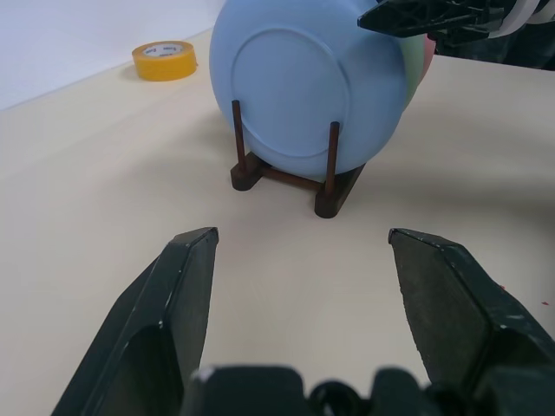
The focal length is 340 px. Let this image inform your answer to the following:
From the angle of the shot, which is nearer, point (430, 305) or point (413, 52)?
point (430, 305)

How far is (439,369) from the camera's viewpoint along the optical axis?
0.241ft

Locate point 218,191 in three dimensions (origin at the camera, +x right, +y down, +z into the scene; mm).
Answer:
(-58, -18, 333)

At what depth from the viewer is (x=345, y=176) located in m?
0.319

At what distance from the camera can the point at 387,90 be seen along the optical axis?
246 mm

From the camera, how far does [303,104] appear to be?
265 millimetres

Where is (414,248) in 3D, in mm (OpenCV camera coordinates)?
(35, 10, 89)

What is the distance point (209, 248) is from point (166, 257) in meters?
0.018

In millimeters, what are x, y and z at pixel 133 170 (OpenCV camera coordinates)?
(-153, -42, 359)

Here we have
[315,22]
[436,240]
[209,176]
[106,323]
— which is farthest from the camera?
[209,176]

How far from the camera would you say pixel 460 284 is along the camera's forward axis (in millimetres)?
68

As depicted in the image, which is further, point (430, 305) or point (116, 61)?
point (116, 61)

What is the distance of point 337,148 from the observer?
279mm

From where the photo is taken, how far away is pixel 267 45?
24.7cm

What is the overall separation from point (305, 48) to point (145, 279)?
0.711 ft

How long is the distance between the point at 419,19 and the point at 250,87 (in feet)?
0.425

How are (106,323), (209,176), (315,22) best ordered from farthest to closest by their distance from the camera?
(209,176) → (315,22) → (106,323)

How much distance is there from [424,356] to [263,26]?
23.3 centimetres

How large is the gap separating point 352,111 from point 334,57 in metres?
0.041

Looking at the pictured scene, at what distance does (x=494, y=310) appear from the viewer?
2.44 inches

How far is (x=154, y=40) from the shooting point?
0.657 meters

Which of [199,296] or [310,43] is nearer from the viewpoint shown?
[199,296]

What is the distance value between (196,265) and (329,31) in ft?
0.677
